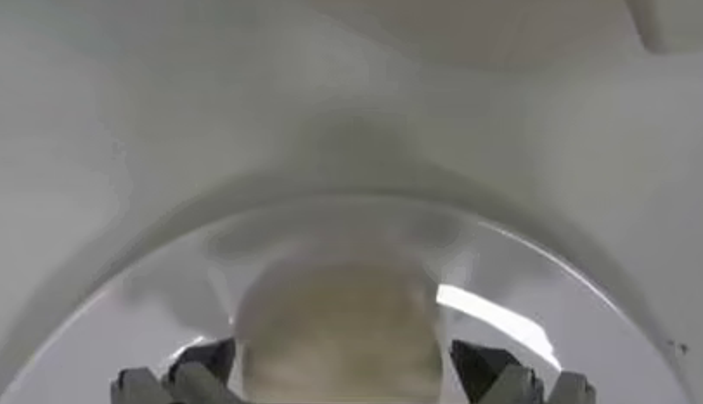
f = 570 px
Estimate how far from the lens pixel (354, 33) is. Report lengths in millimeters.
Roughly 264 millimeters.
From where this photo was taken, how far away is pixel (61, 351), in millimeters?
Looks like 208 millimeters.
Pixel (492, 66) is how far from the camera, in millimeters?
Maybe 274 millimeters.
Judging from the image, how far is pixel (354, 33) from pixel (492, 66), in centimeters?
Around 6.8 centimeters.
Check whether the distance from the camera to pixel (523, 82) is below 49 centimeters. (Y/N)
Y
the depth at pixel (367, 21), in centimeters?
The camera is 26.6 centimeters from pixel (367, 21).
